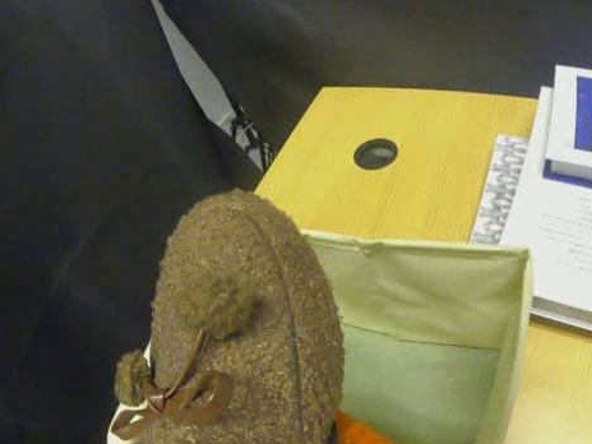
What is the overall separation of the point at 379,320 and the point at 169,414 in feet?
0.829

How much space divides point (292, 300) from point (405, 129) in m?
0.474

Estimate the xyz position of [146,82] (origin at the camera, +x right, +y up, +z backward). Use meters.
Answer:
(-0.274, 0.295, -0.694)

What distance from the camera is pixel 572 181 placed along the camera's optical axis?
0.304m

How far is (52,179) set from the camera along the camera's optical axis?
0.616m

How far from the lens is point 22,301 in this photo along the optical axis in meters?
0.609

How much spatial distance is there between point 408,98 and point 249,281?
54.1 centimetres

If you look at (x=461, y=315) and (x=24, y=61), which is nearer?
(x=461, y=315)

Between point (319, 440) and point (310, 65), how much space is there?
682 mm

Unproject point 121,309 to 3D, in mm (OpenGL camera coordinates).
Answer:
(-351, -194, -772)

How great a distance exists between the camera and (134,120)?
70.1 cm

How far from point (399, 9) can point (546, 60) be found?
214mm

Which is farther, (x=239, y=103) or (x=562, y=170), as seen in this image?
(x=239, y=103)

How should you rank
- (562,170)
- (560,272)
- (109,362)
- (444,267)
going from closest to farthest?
(444,267)
(560,272)
(562,170)
(109,362)

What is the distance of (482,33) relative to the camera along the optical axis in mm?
470

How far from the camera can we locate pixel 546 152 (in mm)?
302

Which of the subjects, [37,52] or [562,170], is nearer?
[562,170]

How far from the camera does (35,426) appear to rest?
63.5 cm

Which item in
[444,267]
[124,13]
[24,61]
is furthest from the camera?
[124,13]

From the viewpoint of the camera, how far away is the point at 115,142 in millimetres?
686

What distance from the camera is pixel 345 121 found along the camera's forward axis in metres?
0.598

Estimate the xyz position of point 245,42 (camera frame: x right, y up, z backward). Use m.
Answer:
(-0.094, 0.370, -0.687)

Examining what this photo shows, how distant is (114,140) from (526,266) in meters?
0.688
